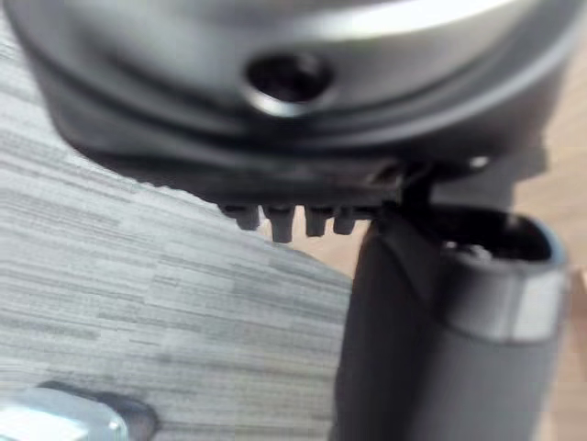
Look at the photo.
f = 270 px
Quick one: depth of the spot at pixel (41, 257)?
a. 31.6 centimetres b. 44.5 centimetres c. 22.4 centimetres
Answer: b
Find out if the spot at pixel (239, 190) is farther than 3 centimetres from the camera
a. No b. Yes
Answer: b
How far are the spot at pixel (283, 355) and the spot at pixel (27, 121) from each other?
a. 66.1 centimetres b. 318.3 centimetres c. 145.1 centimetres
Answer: a
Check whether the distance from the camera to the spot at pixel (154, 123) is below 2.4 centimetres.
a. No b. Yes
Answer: a
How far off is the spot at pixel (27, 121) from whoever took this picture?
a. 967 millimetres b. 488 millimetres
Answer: b
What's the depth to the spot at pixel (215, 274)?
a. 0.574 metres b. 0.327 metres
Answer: a
